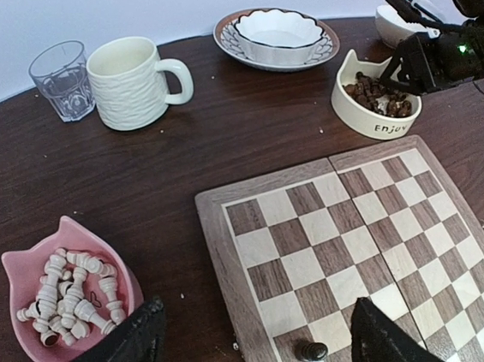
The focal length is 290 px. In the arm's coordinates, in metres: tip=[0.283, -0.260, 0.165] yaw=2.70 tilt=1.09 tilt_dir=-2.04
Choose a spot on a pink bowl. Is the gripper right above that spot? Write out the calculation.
Pink bowl: at (24, 265)
Spot straight below the gripper: (249, 338)
Gap right in the picture ≈ -0.205 m
Gap up in the picture ≈ 0.029 m
Picture right, in the arm's axes = (cos(yaw), sin(yaw)) = (cos(2.70), sin(2.70)) = (-0.904, 0.427)
Picture up, in the arm's axes = (-sin(yaw), cos(yaw)) = (-0.427, -0.904)
Move = gap right × picture right + gap up × picture up = -0.205 × (-0.904, 0.427) + 0.029 × (-0.427, -0.904) = (0.173, -0.114) m
New position = tip + move = (0.283, -0.260) + (0.173, -0.114) = (0.456, -0.374) m
Distance to move = √(0.173² + (-0.114)²) = 0.207 m
Lined up (within 0.02 m)? 0.207 ≥ 0.02, so no
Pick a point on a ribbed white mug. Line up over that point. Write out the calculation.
Ribbed white mug: at (129, 97)
Spot straight below the gripper: (249, 338)
Gap right in the picture ≈ -0.144 m
Gap up in the picture ≈ 0.233 m
Picture right, in the arm's axes = (cos(yaw), sin(yaw)) = (cos(2.70), sin(2.70)) = (-0.904, 0.427)
Picture up, in the arm's axes = (-sin(yaw), cos(yaw)) = (-0.427, -0.904)
Move = gap right × picture right + gap up × picture up = -0.144 × (-0.904, 0.427) + 0.233 × (-0.427, -0.904) = (0.031, -0.272) m
New position = tip + move = (0.283, -0.260) + (0.031, -0.272) = (0.314, -0.532) m
Distance to move = √(0.031² + (-0.272)²) = 0.274 m
Lined up before the move (within 0.02 m)? 0.274 ≥ 0.02, so no
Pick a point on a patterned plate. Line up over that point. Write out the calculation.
Patterned plate: at (224, 34)
Spot straight below the gripper: (249, 338)
Gap right in the picture ≈ -0.051 m
Gap up in the picture ≈ 0.412 m
Picture right, in the arm's axes = (cos(yaw), sin(yaw)) = (cos(2.70), sin(2.70)) = (-0.904, 0.427)
Picture up, in the arm's axes = (-sin(yaw), cos(yaw)) = (-0.427, -0.904)
Move = gap right × picture right + gap up × picture up = -0.051 × (-0.904, 0.427) + 0.412 × (-0.427, -0.904) = (-0.130, -0.394) m
New position = tip + move = (0.283, -0.260) + (-0.130, -0.394) = (0.153, -0.654) m
Distance to move = √((-0.130)² + (-0.394)²) = 0.415 m
Lined up before the move (within 0.02 m)? 0.415 ≥ 0.02, so no
